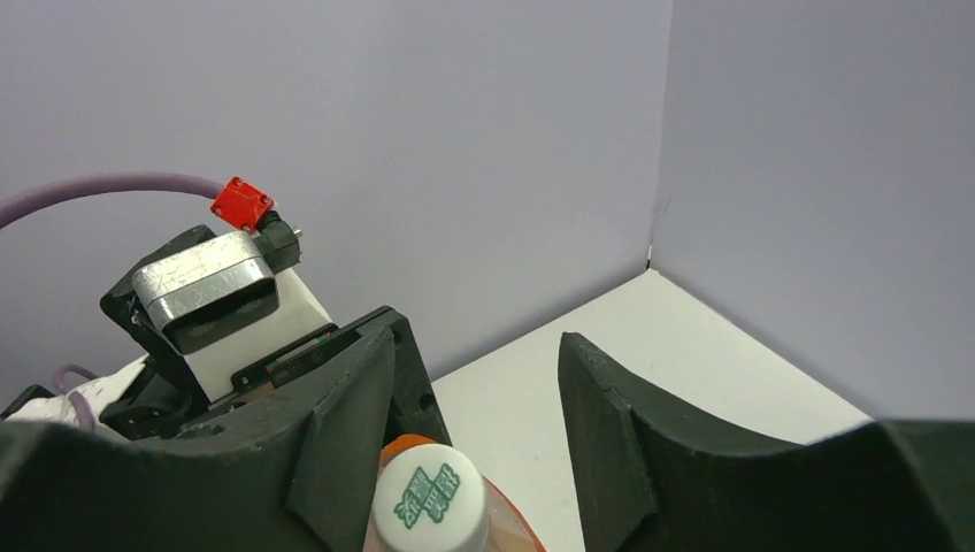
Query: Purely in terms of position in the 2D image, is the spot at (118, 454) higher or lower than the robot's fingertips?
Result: lower
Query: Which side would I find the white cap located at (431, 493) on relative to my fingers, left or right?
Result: left
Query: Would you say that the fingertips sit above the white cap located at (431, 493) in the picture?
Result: yes
